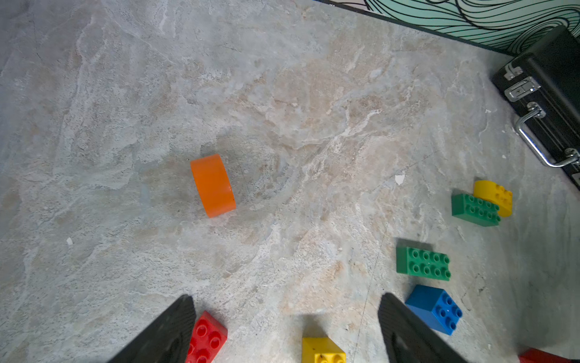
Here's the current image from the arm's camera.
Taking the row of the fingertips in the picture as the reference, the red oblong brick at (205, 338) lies below it.
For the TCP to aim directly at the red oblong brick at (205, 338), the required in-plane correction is 0.07 m left and 0.11 m down.
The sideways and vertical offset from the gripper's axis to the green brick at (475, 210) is 0.27 m right and 0.07 m down.
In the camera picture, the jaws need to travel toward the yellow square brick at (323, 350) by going down.
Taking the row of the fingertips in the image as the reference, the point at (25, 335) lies below it.
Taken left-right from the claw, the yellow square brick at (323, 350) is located 0.04 m right.
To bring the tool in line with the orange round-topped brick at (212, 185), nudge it left.
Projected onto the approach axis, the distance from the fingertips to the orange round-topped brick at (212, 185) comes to 0.12 m.
